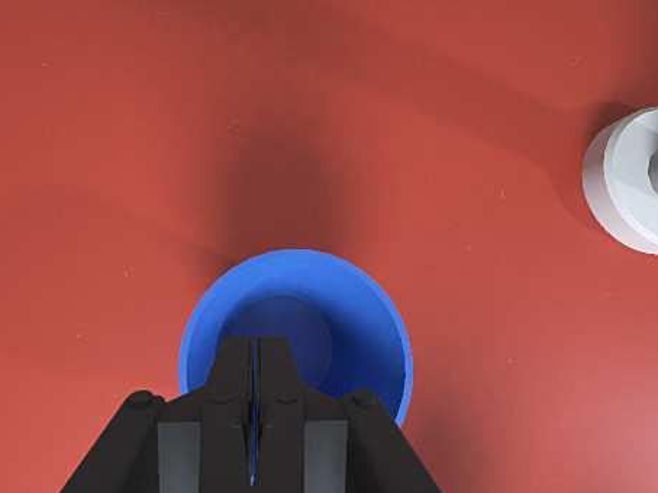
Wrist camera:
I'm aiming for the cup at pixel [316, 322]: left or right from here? right
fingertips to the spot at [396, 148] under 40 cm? yes
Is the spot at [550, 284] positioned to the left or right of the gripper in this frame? right
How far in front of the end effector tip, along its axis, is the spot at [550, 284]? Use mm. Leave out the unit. 138
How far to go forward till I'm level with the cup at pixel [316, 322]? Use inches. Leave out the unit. 4.8
